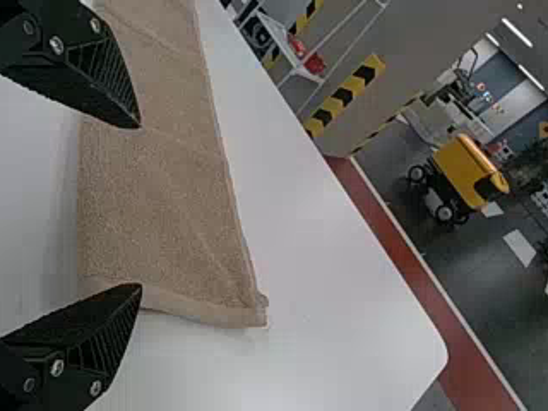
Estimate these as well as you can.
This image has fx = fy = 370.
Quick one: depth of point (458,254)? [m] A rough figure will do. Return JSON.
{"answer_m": 3.69}
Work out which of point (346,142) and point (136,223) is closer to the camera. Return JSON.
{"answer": "point (136,223)"}
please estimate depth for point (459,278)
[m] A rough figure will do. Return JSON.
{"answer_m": 3.27}
